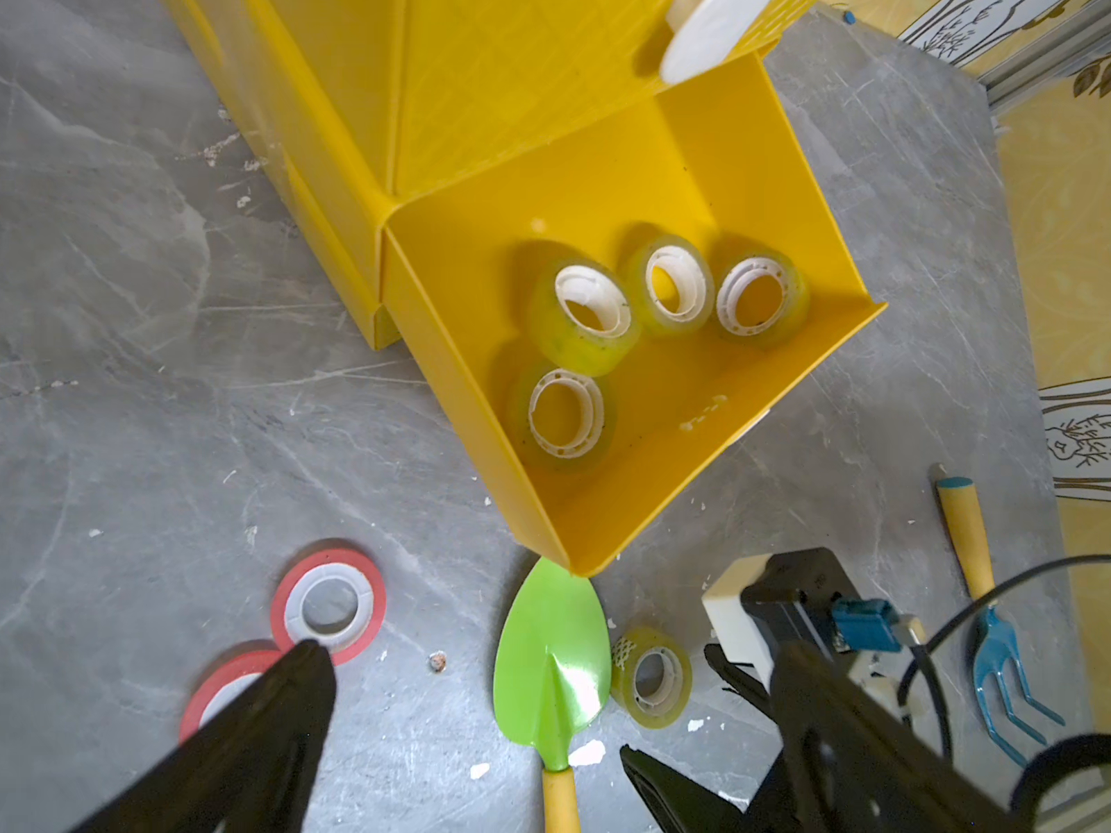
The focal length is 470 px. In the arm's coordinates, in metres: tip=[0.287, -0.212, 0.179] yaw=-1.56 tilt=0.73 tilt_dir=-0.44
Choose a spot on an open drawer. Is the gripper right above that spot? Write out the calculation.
Open drawer: pixel (741, 160)
Spot straight below the gripper: (428, 557)
Gap right in the picture ≈ 0.132 m
Gap up in the picture ≈ 0.188 m
Picture right, in the arm's axes = (cos(yaw), sin(yaw)) = (cos(-1.56), sin(-1.56)) = (0.011, -1.000)
Picture up, in the arm's axes = (-sin(yaw), cos(yaw)) = (1.000, 0.011)
Move = gap right × picture right + gap up × picture up = 0.132 × (0.011, -1.000) + 0.188 × (1.000, 0.011) = (0.189, -0.130) m
New position = tip + move = (0.287, -0.212) + (0.189, -0.130) = (0.476, -0.342) m
Distance to move = √(0.189² + (-0.130)²) = 0.229 m
Lined up (within 0.02 m)? 0.229 ≥ 0.02, so no
